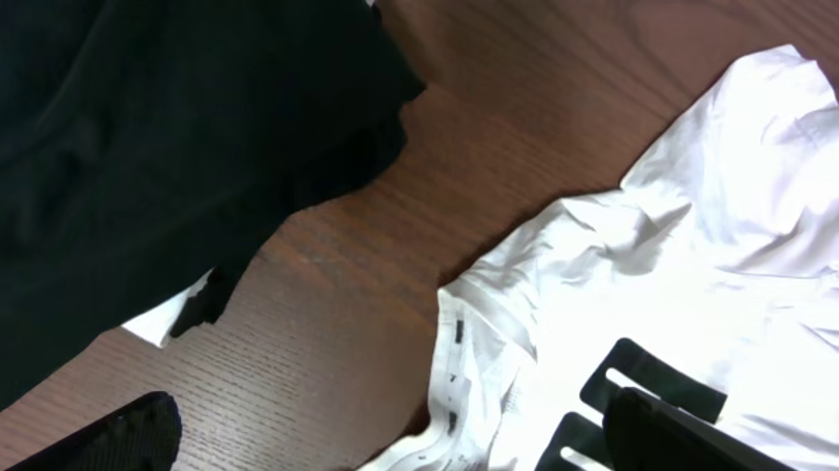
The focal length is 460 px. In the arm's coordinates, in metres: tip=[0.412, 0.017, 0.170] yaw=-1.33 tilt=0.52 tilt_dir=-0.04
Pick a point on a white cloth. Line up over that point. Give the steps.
White cloth: at (681, 261)
Going straight down, the gripper lands at: (345, 320)
Error right in the image ≈ 0.216 m
Error up in the image ≈ 0.038 m
Image right, in the arm's axes = (cos(yaw), sin(yaw)) = (cos(-1.33), sin(-1.33)) = (0.238, -0.971)
Image up, in the arm's axes = (-sin(yaw), cos(yaw)) = (0.971, 0.238)
Move = error right × image right + error up × image up = 0.216 × (0.238, -0.971) + 0.038 × (0.971, 0.238) = (0.088, -0.201) m
New position = tip + move = (0.412, 0.017) + (0.088, -0.201) = (0.500, -0.184) m
Length of the move = √(0.088² + (-0.201)²) = 0.219 m
Lined up already (within 0.02 m)? 0.219 ≥ 0.02, so no
